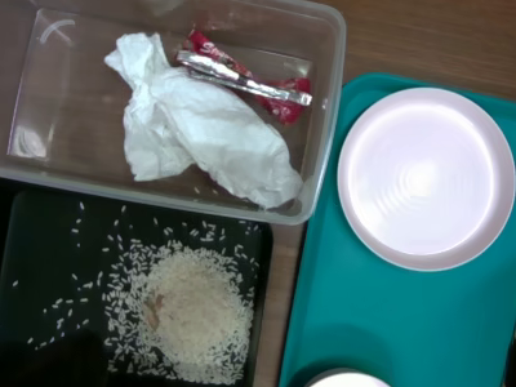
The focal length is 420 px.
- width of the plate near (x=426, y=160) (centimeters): 18.7
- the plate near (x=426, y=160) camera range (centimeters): 44.4
